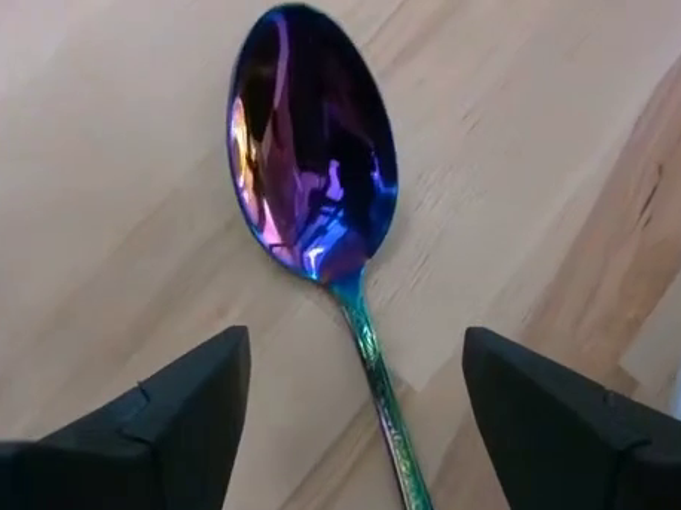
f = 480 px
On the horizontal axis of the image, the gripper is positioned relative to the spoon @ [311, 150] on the right.
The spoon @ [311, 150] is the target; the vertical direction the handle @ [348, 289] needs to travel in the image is up.
